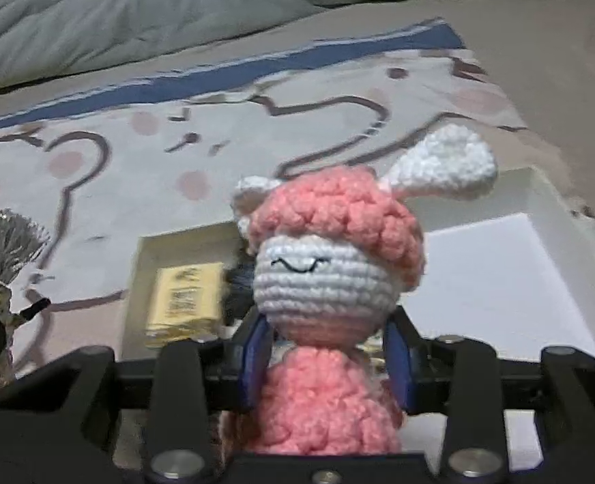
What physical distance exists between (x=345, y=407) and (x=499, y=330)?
0.252 metres

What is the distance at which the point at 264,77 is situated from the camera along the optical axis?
586 millimetres

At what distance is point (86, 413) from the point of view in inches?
2.65

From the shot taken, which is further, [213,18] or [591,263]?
[213,18]

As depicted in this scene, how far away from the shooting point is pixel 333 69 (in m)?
0.558

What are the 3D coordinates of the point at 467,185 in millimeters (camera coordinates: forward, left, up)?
(114, -40, 13)

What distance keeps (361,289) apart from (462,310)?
252 millimetres

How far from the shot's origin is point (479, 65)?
0.534 meters

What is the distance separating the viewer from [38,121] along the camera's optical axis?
57.0 cm

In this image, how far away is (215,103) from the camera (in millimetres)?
562

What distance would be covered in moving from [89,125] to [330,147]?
295 mm

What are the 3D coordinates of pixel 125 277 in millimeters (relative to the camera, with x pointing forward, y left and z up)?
(415, 146, -32)

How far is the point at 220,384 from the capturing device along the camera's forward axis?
0.329ft

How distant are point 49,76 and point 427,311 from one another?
2.218ft

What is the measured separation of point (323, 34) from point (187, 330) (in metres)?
0.497

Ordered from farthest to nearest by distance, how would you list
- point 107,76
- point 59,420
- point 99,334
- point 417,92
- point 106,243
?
point 107,76
point 417,92
point 106,243
point 99,334
point 59,420

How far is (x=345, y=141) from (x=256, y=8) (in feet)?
1.129

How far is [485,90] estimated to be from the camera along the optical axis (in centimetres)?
50.4

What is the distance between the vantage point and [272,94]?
55.0cm

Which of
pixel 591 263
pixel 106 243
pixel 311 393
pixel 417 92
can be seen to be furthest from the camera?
pixel 417 92

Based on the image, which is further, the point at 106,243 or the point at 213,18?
the point at 213,18

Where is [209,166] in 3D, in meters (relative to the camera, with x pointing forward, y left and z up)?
(0.493, 0.088, 0.073)

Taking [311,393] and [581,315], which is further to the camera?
[581,315]
